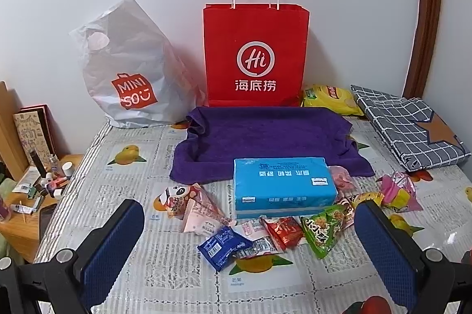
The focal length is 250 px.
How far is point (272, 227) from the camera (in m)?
0.328
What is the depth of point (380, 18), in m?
0.638
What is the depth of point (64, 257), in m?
0.059
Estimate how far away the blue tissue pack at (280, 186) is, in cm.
38.0
